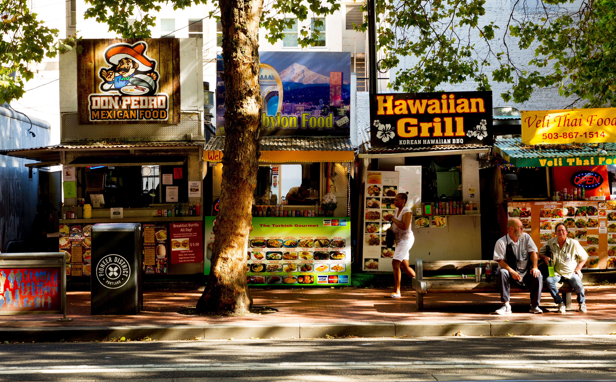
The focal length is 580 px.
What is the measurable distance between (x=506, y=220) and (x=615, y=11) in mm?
5372

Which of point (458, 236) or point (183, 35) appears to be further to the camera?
point (183, 35)

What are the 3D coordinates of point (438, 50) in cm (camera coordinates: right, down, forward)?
(336, -360, 1477)

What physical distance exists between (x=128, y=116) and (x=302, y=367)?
27.8 feet

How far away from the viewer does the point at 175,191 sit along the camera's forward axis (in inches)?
511

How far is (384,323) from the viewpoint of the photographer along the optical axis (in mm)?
8415

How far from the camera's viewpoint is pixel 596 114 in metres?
12.3

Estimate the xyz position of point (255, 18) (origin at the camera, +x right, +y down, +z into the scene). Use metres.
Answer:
(-0.86, -2.83, 9.50)

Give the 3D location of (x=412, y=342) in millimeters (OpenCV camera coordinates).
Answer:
(1396, 2024, 7739)

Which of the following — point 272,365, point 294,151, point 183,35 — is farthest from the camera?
point 183,35

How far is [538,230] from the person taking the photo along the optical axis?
12.7 metres

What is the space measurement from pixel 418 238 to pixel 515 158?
2.78m

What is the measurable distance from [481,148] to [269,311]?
588 cm

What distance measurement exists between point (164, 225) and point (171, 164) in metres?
1.38

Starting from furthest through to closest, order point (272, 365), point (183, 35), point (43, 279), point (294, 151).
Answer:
1. point (183, 35)
2. point (294, 151)
3. point (43, 279)
4. point (272, 365)

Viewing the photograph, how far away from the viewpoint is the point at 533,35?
13.8 meters

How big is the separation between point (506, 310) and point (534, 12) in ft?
66.6

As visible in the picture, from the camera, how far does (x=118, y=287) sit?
9.32m

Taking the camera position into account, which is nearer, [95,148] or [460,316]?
[460,316]

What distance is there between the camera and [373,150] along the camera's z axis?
12452 millimetres

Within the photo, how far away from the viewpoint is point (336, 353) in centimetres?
698

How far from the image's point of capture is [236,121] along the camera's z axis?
943 cm

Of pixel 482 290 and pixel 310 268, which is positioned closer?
pixel 482 290
